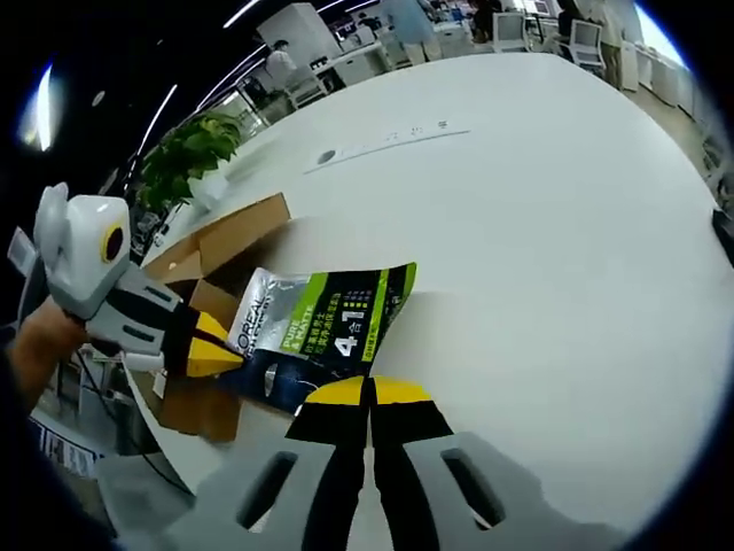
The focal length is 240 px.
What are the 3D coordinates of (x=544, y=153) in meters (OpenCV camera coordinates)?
(0.208, -0.140, 0.204)

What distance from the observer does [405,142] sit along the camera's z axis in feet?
1.05

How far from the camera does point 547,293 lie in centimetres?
14.3

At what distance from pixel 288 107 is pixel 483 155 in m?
5.38

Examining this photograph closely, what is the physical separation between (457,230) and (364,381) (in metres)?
0.16

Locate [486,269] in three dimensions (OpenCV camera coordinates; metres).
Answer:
(0.094, -0.002, 0.176)

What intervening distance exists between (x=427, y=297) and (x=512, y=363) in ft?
0.27

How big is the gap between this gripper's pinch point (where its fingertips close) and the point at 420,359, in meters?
0.04

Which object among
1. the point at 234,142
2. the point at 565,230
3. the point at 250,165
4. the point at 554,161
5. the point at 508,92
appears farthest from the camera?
the point at 250,165

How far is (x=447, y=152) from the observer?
269 millimetres

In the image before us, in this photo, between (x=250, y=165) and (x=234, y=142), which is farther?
(x=250, y=165)

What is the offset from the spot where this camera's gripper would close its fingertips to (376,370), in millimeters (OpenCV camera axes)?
(-5, 20, 45)

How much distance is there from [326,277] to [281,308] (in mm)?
46

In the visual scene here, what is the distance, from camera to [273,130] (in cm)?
81.5

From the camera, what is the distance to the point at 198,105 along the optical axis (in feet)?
13.05

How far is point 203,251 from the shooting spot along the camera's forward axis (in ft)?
0.60

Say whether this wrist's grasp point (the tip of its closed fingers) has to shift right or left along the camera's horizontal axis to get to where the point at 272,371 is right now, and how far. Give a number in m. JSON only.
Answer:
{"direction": "left", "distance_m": 0.081}

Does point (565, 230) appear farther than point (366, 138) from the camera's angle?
No

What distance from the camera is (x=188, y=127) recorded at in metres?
0.43

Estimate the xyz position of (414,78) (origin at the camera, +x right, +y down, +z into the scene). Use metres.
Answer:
(0.128, -0.532, 0.501)

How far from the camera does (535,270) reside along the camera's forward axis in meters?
0.16

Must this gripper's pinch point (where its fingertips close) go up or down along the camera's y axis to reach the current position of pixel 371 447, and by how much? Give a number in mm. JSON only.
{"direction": "down", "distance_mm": 71}

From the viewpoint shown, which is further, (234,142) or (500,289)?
(234,142)

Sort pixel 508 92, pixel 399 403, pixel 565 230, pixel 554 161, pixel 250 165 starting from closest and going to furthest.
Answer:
pixel 399 403, pixel 565 230, pixel 554 161, pixel 508 92, pixel 250 165

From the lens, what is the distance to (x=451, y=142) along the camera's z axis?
0.28m

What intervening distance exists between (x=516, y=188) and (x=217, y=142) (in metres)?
0.68

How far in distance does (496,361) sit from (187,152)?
745 millimetres
